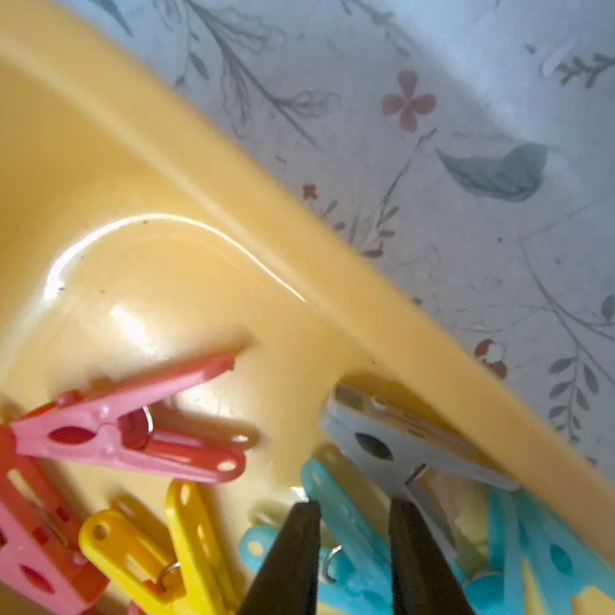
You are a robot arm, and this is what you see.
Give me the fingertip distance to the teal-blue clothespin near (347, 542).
1.2 cm

